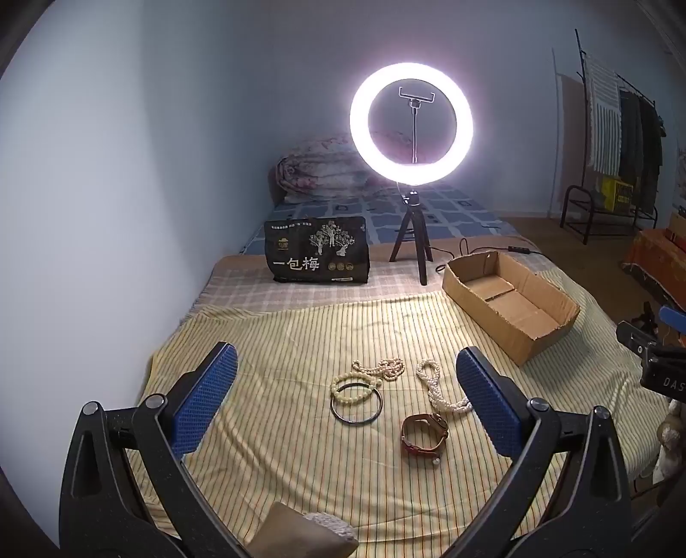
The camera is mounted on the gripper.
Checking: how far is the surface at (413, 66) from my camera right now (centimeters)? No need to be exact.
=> 38
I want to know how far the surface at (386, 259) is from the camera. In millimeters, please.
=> 683
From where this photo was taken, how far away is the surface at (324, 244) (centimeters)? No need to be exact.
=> 58
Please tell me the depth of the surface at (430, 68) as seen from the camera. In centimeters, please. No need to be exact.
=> 39
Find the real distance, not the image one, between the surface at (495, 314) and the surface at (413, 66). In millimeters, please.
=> 473
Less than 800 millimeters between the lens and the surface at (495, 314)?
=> Yes.
